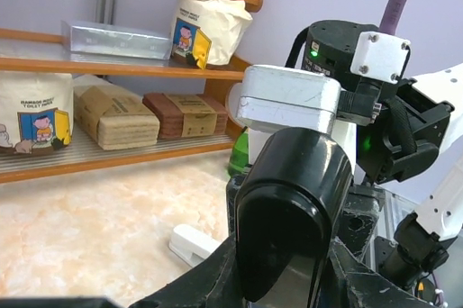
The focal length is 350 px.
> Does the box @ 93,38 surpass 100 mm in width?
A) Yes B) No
B) No
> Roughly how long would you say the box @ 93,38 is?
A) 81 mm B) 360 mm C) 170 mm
C) 170 mm
